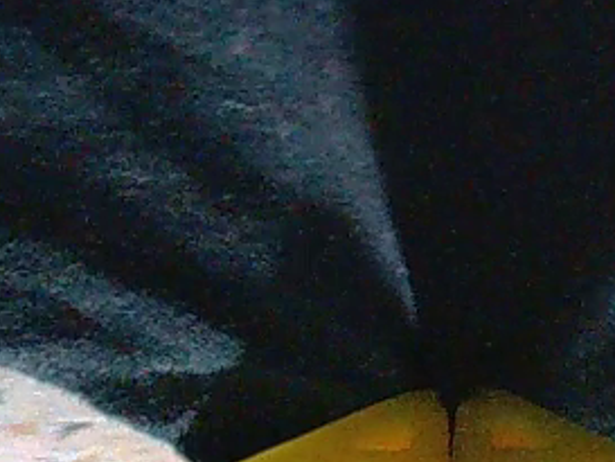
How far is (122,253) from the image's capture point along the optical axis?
0.084 metres

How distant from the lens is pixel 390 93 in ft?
0.252

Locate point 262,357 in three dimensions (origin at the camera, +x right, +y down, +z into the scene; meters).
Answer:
(-0.004, 0.012, 0.091)

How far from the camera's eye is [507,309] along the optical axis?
8.8cm

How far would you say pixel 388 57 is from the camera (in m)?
0.075

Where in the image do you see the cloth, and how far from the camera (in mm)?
(167, 28), 74 mm

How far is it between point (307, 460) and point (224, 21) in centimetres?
3.8

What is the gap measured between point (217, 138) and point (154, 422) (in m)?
0.032

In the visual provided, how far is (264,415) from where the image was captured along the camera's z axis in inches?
3.74

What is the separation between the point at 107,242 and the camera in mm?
83

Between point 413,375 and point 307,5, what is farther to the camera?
point 413,375

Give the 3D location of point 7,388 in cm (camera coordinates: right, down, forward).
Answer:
(-2.8, 1.5, 9.2)

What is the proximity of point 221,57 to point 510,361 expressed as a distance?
4.3cm

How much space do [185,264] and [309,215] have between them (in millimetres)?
12

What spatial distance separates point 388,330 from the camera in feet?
0.295

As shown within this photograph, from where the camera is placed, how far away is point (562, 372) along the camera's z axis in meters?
0.092
